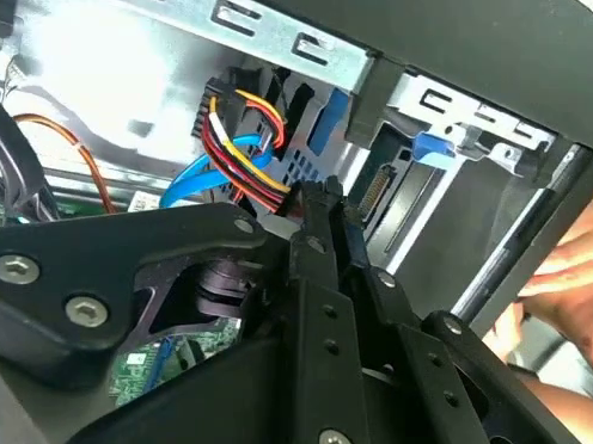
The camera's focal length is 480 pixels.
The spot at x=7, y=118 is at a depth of 14 cm.
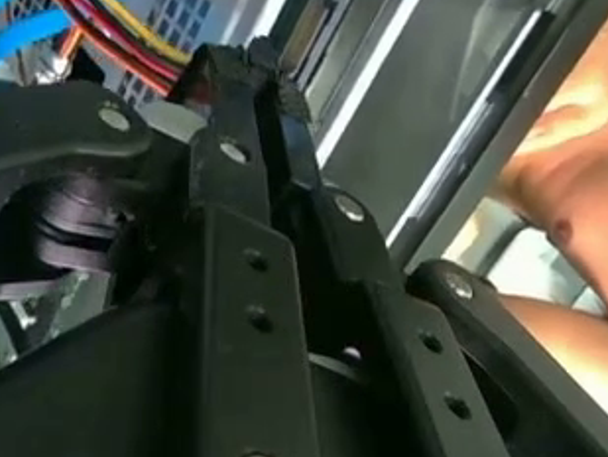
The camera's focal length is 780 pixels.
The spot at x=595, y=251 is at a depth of 82 cm.
